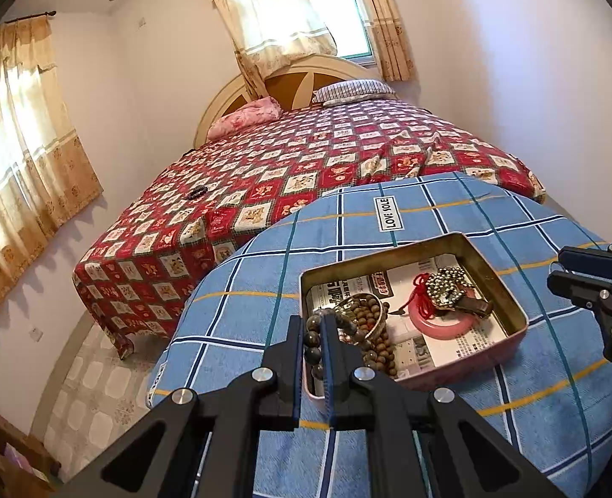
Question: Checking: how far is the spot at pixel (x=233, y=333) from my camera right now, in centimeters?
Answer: 28.9 cm

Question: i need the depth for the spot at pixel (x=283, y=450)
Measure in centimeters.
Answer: 17.0 cm

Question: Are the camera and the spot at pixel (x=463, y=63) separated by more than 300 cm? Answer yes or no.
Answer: no

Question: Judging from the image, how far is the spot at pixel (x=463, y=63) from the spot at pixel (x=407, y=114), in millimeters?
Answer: 1339 mm

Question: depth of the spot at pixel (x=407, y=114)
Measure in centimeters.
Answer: 108.9 cm

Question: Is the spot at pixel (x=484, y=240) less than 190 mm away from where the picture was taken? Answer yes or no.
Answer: no

